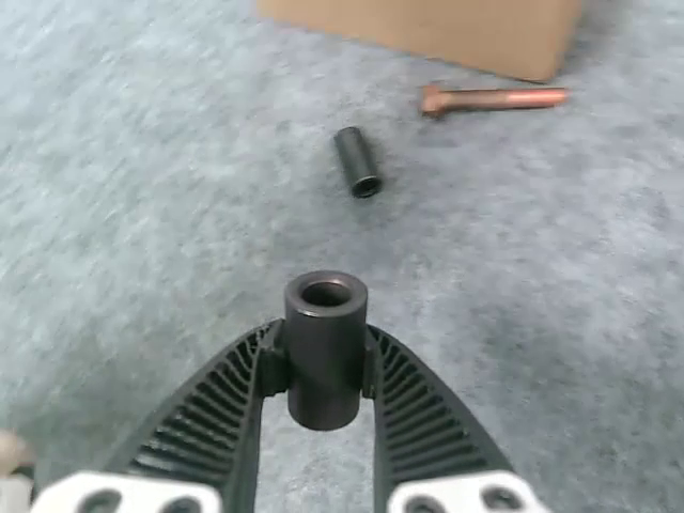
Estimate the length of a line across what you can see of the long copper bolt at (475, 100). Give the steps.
True size ≈ 7.2 cm
Opposite edges: (422, 100), (564, 100)
Size in pixels = 564 - 422 = 142 px
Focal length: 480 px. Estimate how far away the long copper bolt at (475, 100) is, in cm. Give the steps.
Depth = focal length * true size / size in pixels = 480 * 7.2 / 142 = 24.3 cm
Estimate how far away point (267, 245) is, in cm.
25.0
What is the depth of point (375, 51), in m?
0.286
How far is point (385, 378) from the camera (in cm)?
11.0
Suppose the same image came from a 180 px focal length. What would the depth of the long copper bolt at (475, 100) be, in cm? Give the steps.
Depth = focal length * true size / size in pixels = 180 * 7.2 / 142 = 9.1 cm
